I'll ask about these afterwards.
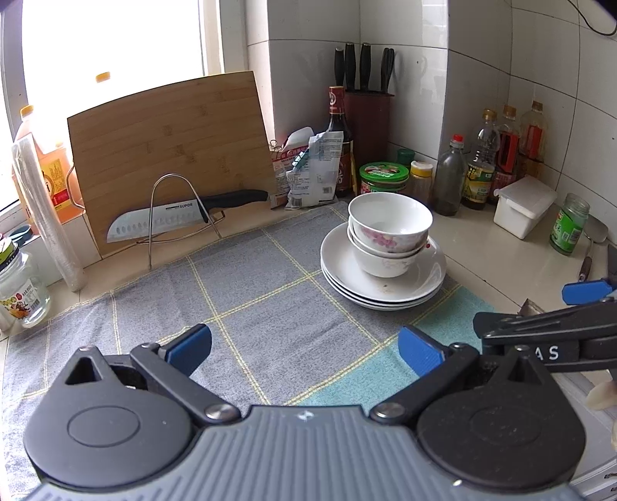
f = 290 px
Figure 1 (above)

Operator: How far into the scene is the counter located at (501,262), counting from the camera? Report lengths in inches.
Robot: 17.4
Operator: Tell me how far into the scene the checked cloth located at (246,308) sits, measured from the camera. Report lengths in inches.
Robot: 15.2
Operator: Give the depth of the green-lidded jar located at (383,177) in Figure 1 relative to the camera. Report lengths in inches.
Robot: 20.9
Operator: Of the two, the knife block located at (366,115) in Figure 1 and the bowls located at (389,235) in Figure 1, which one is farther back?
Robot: knife block
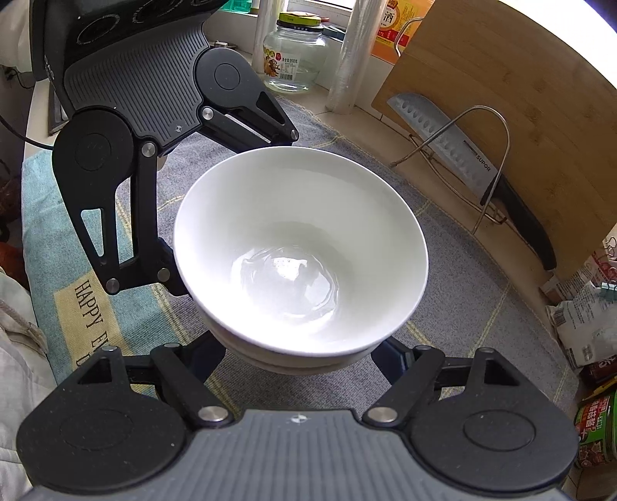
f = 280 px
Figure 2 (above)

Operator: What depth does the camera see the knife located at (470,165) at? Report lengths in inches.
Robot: 11.2
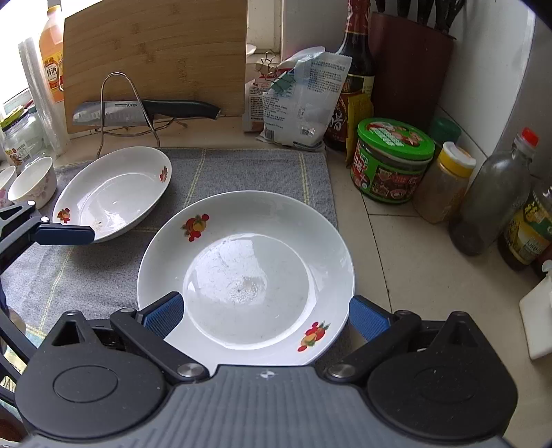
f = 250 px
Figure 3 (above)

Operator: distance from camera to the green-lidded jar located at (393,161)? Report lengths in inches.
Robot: 10.1
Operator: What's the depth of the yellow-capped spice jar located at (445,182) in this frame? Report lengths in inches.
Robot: 9.7
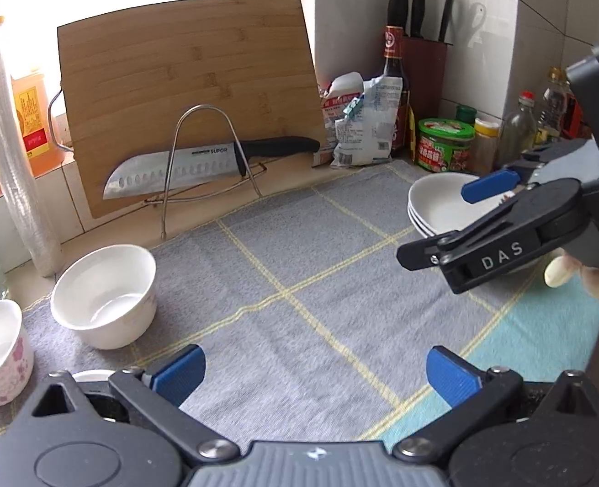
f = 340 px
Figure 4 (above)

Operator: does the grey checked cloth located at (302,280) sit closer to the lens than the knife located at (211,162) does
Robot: yes
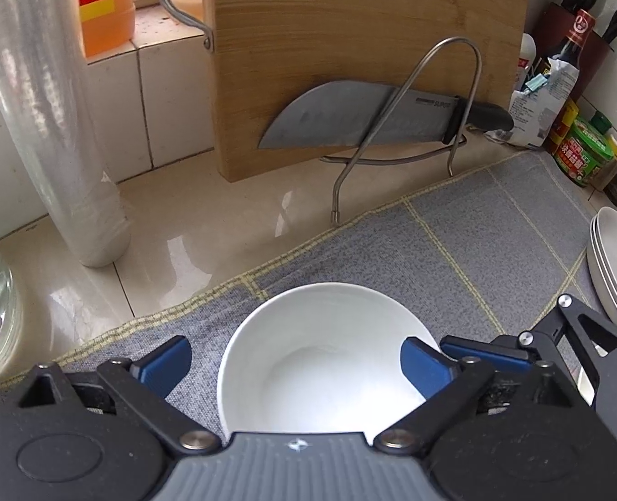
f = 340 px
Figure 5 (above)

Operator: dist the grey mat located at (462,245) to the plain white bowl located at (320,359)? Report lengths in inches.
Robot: 6.8
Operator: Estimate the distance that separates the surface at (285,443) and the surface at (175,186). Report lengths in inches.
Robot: 9.2
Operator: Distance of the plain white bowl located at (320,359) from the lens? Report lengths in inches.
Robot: 6.9
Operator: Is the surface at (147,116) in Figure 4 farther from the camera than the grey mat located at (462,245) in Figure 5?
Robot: yes
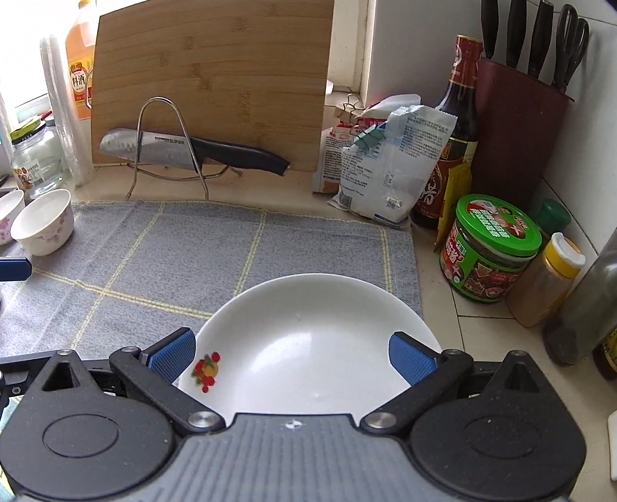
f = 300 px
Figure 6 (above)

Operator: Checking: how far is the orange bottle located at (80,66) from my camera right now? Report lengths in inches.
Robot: 13.3
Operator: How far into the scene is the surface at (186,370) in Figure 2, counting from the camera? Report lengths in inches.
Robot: 3.0
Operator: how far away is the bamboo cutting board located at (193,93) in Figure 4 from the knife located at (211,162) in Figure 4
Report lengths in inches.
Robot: 3.7
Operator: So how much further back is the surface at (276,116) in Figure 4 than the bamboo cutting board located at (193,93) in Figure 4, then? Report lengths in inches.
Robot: 2.8
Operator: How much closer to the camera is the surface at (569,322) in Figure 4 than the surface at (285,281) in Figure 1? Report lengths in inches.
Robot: 6.0
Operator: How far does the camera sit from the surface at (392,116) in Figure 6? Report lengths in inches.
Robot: 11.7
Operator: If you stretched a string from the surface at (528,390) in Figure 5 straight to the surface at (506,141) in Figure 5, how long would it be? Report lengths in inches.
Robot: 17.3
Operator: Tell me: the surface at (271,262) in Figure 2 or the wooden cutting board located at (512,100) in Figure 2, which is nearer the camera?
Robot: surface at (271,262) in Figure 2
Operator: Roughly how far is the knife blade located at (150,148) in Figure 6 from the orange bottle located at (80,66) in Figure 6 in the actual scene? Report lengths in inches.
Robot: 10.6
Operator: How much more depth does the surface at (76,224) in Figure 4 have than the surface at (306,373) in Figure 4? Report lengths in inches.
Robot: 6.4
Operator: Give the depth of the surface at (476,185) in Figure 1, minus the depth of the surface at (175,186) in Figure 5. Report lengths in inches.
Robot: 12.2
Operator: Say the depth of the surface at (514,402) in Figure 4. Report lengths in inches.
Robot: 3.0
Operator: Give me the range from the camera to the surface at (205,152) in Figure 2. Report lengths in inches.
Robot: 12.4
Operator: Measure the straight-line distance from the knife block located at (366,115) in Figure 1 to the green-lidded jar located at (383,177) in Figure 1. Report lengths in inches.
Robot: 6.3
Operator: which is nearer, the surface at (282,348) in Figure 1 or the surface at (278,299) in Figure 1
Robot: surface at (282,348) in Figure 1
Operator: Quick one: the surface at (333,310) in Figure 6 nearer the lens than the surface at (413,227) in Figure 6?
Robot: yes
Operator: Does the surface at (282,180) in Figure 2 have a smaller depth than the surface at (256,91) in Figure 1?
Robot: yes
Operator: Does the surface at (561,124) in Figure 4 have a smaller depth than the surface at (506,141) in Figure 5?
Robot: no
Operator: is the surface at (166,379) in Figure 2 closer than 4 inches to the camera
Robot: yes
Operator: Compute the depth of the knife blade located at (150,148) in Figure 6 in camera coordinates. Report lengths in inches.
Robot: 13.9
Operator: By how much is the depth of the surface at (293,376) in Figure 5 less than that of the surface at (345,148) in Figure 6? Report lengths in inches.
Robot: 7.0
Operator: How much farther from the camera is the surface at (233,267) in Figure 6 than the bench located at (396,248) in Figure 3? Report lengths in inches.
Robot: 1.6
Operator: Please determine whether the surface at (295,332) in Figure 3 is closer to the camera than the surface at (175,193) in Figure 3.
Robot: yes
